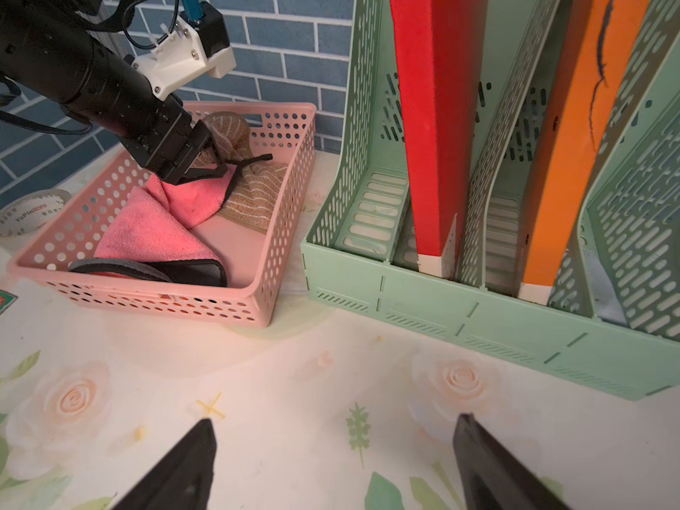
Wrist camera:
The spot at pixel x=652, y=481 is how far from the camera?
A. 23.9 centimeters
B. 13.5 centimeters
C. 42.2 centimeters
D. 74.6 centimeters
A
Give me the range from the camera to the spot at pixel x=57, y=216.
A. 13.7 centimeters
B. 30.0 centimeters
B
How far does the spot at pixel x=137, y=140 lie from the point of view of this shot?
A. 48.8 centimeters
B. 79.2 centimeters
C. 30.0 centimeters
C
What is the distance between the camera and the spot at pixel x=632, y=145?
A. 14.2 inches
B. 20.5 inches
A
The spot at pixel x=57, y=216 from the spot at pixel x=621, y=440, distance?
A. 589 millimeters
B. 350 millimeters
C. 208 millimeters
A
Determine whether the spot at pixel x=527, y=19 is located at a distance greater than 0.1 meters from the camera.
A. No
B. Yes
B
